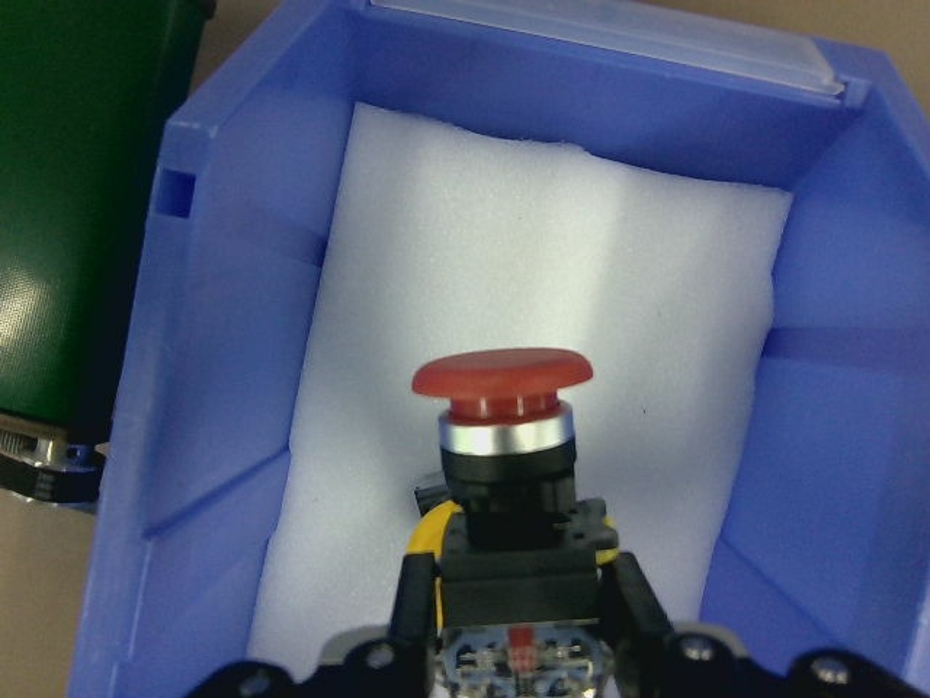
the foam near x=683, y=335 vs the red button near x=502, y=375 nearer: the red button
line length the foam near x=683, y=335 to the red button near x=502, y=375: 12 cm
